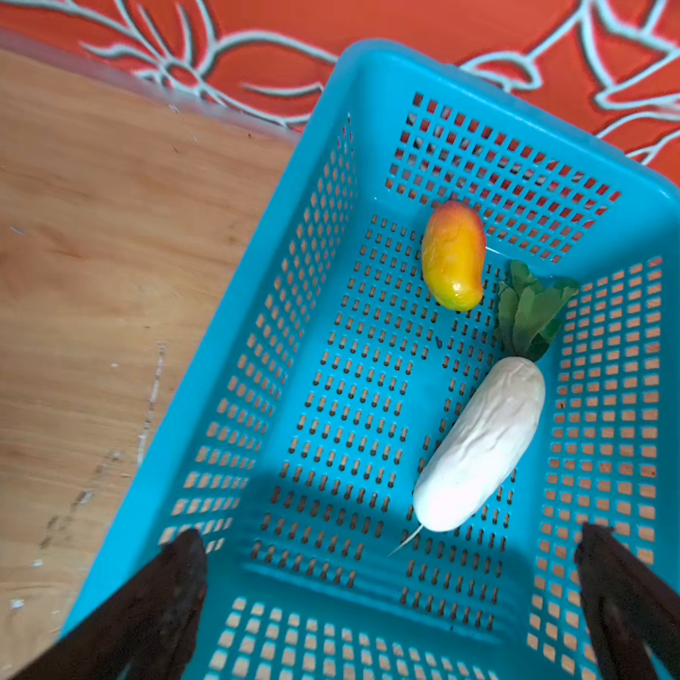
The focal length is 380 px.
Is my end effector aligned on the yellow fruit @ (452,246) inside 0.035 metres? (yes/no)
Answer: no
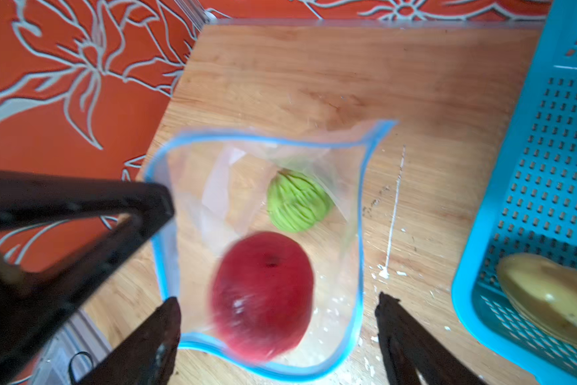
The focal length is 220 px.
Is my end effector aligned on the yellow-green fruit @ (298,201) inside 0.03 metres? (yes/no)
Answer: no
